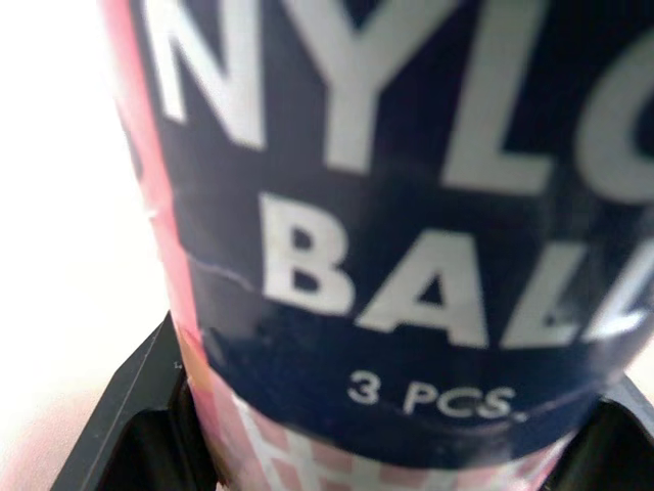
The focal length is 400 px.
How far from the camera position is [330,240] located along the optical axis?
3.9cm

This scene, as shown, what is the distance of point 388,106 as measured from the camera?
0.106 ft

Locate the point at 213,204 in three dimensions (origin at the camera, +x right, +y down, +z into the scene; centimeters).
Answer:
(-1.2, -0.4, 4.1)

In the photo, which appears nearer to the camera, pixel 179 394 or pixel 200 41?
pixel 200 41

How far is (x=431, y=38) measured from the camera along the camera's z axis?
0.098 ft

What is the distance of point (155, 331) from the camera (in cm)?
7.5

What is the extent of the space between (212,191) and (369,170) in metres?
0.02

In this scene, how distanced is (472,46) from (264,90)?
0.054ft

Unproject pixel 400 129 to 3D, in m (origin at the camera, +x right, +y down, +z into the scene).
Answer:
(0.006, -0.009, 0.033)

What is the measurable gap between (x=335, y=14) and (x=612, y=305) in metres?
0.04

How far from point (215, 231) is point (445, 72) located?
0.03m

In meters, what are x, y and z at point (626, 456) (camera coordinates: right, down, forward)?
(0.045, 0.032, 0.061)

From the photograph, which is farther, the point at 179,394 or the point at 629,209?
the point at 179,394

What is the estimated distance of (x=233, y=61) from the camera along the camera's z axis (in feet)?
0.11

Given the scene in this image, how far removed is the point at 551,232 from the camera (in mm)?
37

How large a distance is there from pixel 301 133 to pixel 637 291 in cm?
4.0

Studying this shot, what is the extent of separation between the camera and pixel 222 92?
1.36 inches

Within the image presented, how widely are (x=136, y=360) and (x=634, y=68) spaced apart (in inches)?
2.91

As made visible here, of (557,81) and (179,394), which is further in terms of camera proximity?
(179,394)

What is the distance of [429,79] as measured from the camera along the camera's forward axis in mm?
31

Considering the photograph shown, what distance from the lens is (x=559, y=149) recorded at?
33 mm
